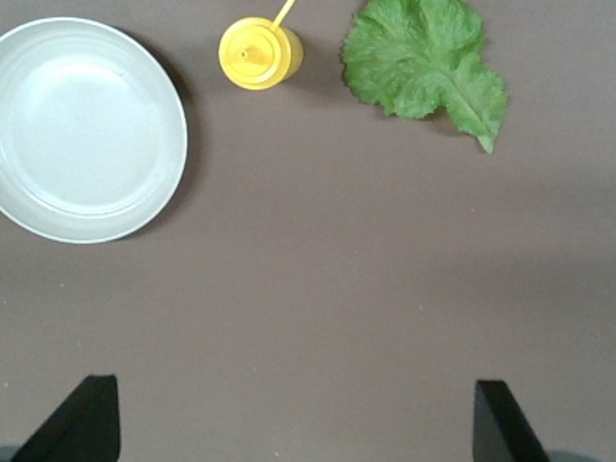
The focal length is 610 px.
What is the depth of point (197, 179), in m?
0.560
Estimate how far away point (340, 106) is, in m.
0.547
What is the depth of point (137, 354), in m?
0.593
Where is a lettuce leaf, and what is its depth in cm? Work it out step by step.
Location: (417, 40)
Edges: (350, 29), (505, 86)
Size in the image = sqrt((505 - 350)^2 + (86 - 29)^2) = 165 px
Physical size ≈ 14.5 cm
Depth = focal length * physical size / size in the image = 610 * 14.5 / 165 = 53.6 cm
